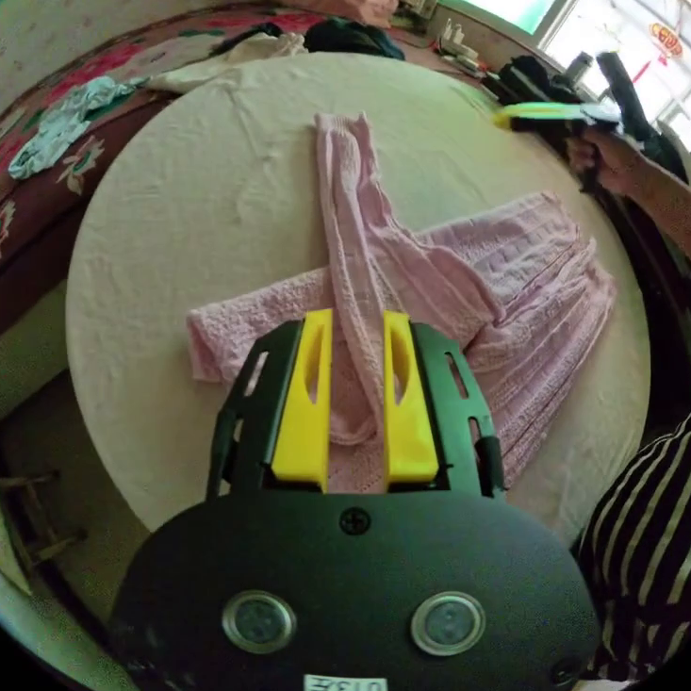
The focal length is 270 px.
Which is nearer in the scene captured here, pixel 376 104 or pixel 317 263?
pixel 317 263

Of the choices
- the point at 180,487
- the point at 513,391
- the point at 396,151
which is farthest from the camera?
the point at 396,151

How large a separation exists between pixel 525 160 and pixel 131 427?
0.75 meters

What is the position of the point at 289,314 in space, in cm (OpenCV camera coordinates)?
(-4.4, -2.4, 20.7)

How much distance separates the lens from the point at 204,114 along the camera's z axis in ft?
0.88

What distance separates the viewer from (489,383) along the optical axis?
0.22 m

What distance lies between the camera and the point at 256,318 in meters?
0.19

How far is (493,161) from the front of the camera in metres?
0.35

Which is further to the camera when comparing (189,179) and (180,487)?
(189,179)

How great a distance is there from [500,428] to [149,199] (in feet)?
1.44

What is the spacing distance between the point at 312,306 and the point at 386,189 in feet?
0.60

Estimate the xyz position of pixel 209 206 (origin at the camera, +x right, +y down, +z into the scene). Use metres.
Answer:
(-0.145, -0.141, 0.232)

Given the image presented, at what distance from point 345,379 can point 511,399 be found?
167 millimetres

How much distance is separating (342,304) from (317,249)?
6.9cm

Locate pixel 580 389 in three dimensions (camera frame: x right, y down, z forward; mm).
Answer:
(317, 70, 272)

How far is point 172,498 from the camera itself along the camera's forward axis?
0.549 ft

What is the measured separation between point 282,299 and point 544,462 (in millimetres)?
331

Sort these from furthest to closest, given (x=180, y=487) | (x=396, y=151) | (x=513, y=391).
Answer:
(x=396, y=151), (x=513, y=391), (x=180, y=487)

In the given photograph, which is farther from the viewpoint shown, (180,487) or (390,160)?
(390,160)

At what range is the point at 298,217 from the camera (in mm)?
247

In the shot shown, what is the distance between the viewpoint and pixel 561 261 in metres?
0.31

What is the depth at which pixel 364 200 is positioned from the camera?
25.5cm

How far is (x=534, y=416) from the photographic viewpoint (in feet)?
0.74
